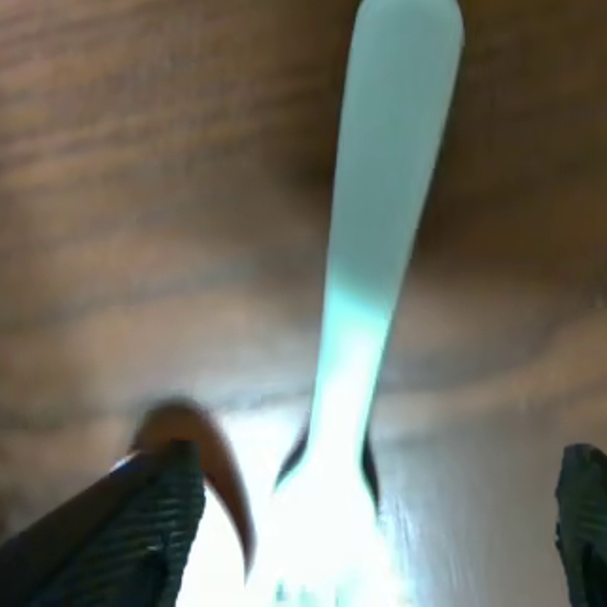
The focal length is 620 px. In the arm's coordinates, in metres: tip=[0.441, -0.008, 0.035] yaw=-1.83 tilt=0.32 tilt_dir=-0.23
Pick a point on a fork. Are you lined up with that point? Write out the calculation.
Fork: at (365, 267)
Spot straight below the gripper: (378, 394)
Error right in the picture ≈ -0.003 m
Error up in the picture ≈ 0.029 m
Picture right, in the arm's axes = (cos(yaw), sin(yaw)) = (cos(-1.83), sin(-1.83)) = (-0.256, -0.967)
Picture up, in the arm's axes = (-sin(yaw), cos(yaw)) = (0.967, -0.256)
Move = error right × picture right + error up × picture up = -0.003 × (-0.256, -0.967) + 0.029 × (0.967, -0.256) = (0.029, -0.005) m
Goal = tip + move = (0.441, -0.008) + (0.029, -0.005) = (0.470, -0.013) m
Length of the move = √(0.029² + (-0.005)²) = 0.029 m
Lined up (within 0.02 m)? 0.029 ≥ 0.02, so no
